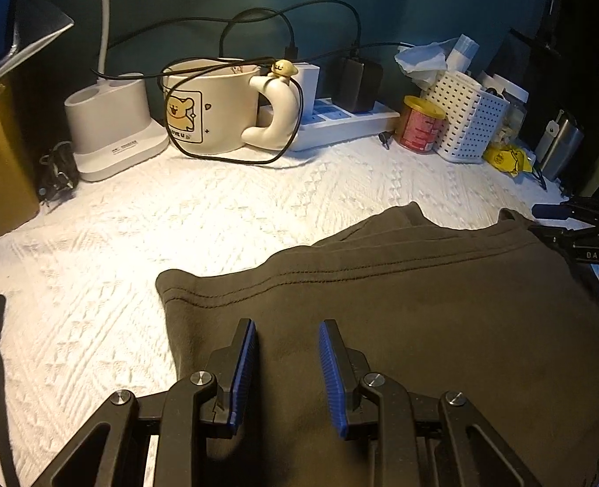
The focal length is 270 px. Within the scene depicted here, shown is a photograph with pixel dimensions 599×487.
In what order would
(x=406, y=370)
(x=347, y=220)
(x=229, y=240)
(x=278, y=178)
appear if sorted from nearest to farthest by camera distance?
(x=406, y=370) < (x=229, y=240) < (x=347, y=220) < (x=278, y=178)

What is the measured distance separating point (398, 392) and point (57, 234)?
0.785 feet

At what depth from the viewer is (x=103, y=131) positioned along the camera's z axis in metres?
0.20

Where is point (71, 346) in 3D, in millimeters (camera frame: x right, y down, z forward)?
(-129, 57, 104)

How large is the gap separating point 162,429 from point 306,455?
6.9 cm

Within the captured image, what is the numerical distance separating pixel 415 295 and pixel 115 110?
301mm

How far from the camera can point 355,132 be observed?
291 mm

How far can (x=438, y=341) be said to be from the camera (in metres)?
0.13

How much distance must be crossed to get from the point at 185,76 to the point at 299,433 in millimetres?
267

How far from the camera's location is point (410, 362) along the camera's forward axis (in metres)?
0.12

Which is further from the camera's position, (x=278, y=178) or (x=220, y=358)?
(x=278, y=178)

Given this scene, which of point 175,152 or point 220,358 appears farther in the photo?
point 175,152

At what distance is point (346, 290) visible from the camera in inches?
5.79

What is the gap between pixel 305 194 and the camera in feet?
0.71

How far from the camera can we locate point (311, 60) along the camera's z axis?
0.24 meters

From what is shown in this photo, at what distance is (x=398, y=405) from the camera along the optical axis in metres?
0.06

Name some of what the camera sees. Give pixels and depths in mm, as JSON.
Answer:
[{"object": "dark garment", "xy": [422, 312], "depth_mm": 144}]

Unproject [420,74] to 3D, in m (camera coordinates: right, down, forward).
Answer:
(0.156, -0.216, 0.271)
